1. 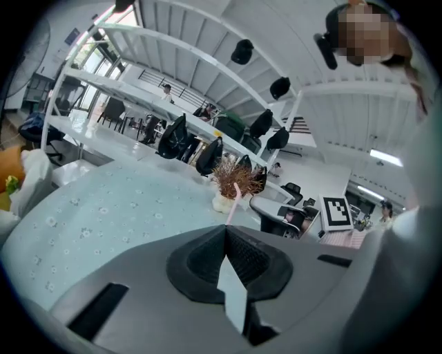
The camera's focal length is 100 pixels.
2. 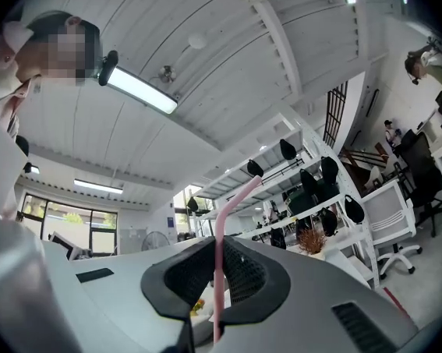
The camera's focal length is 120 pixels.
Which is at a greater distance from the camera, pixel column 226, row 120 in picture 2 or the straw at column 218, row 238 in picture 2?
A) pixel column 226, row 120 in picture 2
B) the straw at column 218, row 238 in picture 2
A
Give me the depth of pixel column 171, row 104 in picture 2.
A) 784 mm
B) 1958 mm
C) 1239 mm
C
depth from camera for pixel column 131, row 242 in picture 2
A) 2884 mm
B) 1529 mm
A
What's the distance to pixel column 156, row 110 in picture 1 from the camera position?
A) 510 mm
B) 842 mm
B
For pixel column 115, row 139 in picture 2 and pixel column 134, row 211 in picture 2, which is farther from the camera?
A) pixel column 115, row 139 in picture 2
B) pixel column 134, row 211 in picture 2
B
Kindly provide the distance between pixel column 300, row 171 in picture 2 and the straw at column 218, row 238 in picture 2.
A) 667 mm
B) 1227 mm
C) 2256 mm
B
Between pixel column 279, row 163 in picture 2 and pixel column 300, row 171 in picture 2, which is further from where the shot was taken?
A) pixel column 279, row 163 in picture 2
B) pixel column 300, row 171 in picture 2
A
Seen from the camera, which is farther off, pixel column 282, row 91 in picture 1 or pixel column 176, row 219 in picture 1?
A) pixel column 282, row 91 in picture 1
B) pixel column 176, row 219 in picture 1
A
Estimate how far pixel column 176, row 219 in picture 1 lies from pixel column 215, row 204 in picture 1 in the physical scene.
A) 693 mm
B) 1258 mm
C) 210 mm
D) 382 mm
C
